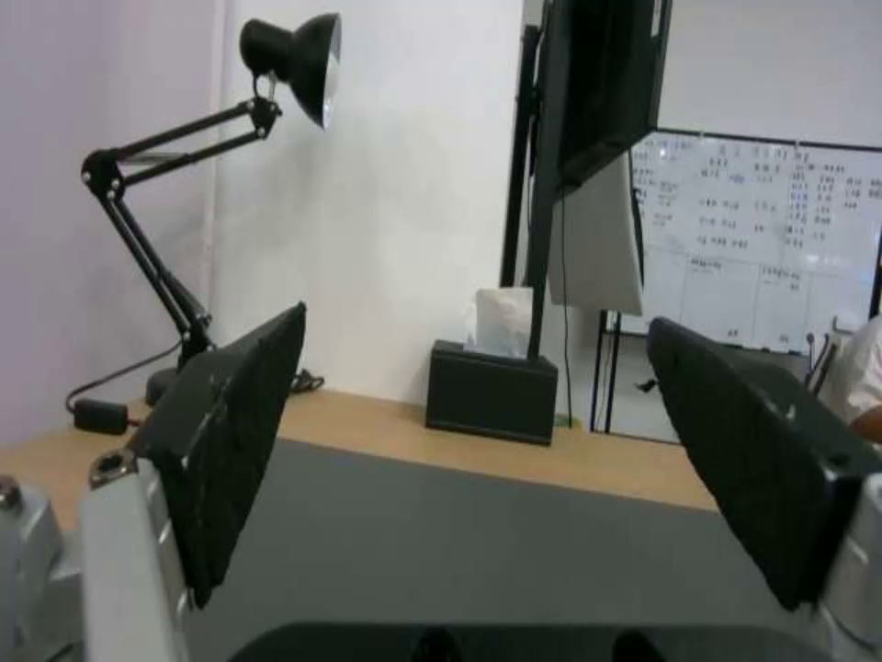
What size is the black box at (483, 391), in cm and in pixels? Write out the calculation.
Physical span ≈ 19.6 cm
Edges: (429, 383), (554, 402)
Span in the image = √((554 − 429)² + (402 − 383)²) = 126 px
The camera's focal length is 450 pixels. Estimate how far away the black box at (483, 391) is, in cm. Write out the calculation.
Distance from the camera = focal length × physical span ÷ span in the image = 450 × 19.6 ÷ 126 = 70.0 cm
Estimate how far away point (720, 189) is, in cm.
268.5
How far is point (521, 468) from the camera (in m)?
0.601
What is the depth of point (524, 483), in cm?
55.1
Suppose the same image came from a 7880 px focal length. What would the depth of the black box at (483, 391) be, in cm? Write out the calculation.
Distance from the camera = focal length × physical span ÷ span in the image = 7880 × 19.6 ÷ 126 = 1225.8 cm
